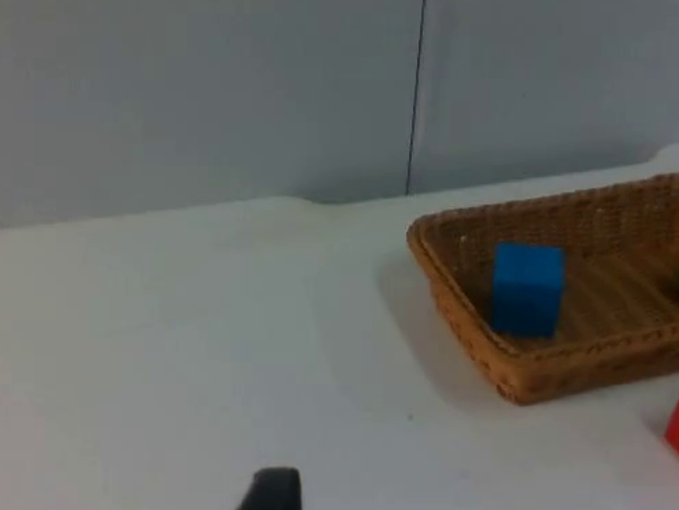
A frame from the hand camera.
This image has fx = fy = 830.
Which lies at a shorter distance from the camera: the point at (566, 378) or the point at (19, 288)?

The point at (566, 378)

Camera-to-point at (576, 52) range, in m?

0.832m

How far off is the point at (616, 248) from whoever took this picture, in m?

0.750m

